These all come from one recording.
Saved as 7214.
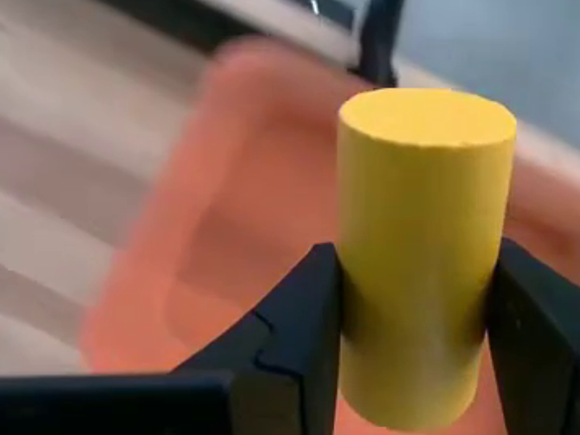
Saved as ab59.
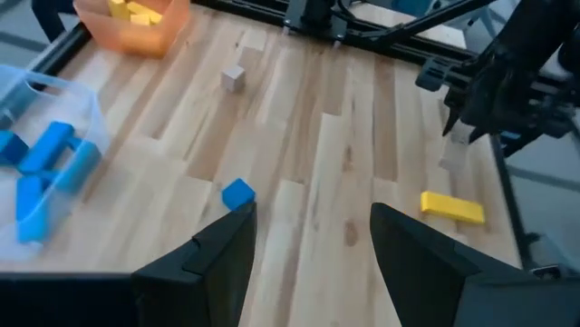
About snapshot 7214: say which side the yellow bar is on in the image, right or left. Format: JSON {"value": "right"}
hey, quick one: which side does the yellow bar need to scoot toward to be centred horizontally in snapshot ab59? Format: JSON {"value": "right"}
